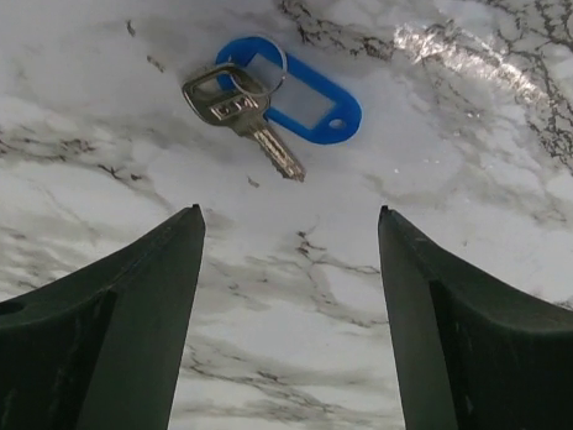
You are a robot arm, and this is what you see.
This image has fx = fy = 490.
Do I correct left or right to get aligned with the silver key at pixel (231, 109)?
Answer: left
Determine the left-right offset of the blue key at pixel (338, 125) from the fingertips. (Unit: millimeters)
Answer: right 15 mm
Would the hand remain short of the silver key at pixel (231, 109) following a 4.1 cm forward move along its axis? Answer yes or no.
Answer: no
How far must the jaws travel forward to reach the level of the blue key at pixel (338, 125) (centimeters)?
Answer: 2.7 cm
